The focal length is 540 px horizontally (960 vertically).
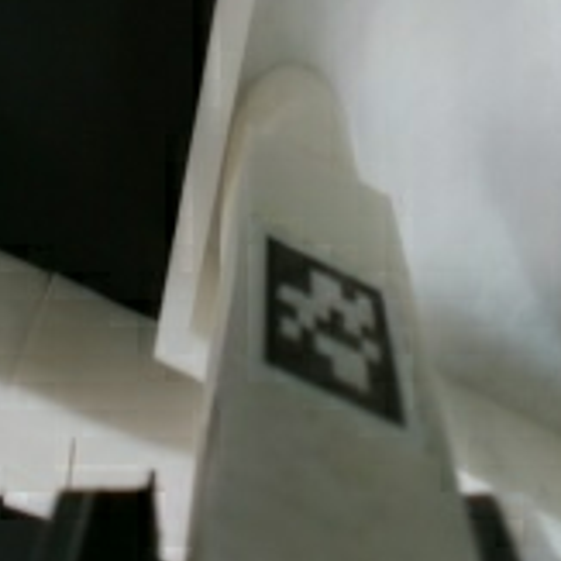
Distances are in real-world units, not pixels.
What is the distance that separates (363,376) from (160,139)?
79mm

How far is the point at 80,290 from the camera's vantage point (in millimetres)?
145

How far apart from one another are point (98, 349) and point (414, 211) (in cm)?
8.5

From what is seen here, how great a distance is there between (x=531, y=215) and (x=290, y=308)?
0.316ft

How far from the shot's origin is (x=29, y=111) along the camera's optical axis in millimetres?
133

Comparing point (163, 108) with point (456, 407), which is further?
point (456, 407)

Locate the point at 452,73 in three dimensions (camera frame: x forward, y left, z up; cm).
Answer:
(13.6, -4.2, 2.9)

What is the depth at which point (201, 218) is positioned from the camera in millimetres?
117

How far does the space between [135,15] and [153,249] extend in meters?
0.036

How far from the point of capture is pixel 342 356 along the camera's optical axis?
3.03 inches

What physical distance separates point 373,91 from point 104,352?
0.077 metres

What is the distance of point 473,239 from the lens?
0.491 ft

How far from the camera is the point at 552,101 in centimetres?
13.9

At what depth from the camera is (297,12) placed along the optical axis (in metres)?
0.129

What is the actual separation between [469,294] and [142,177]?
91 mm

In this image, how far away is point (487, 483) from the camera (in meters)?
0.143

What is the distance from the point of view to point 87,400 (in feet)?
0.414

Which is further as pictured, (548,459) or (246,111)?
(548,459)

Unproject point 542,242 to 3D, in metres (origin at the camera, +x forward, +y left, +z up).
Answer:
(0.151, -0.070, 0.006)

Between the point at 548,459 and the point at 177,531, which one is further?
the point at 548,459

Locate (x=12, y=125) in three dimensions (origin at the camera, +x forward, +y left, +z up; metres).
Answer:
(0.134, 0.068, 0.022)
